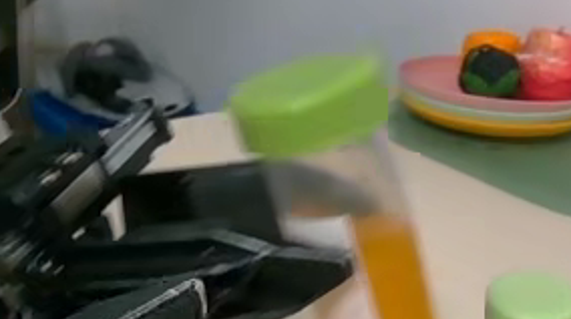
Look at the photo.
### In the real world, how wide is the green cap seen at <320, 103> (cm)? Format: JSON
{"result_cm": 3.3}

